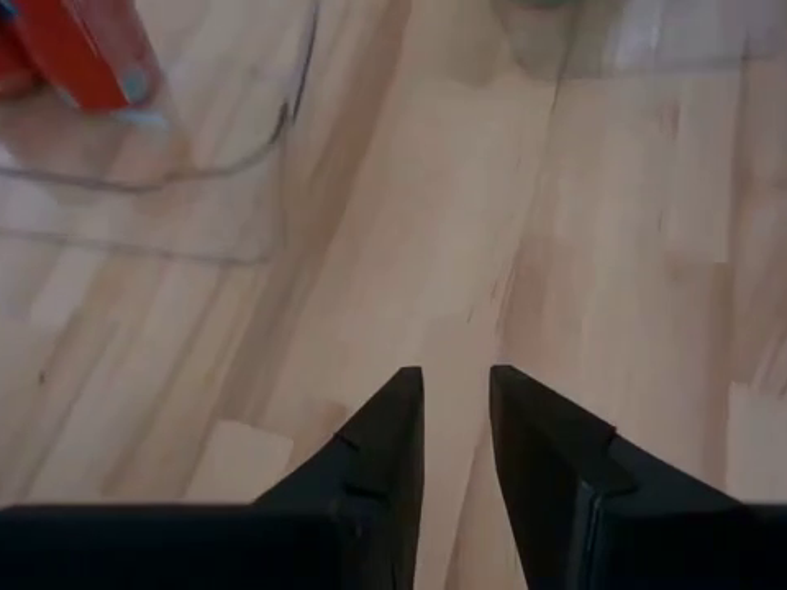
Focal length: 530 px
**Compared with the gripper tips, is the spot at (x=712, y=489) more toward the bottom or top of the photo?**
bottom

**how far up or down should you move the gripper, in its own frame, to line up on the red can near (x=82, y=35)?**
0.091m up

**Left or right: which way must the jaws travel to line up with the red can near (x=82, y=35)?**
left

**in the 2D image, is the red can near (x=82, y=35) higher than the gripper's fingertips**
yes

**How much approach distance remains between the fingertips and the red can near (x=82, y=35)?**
about 0.205m

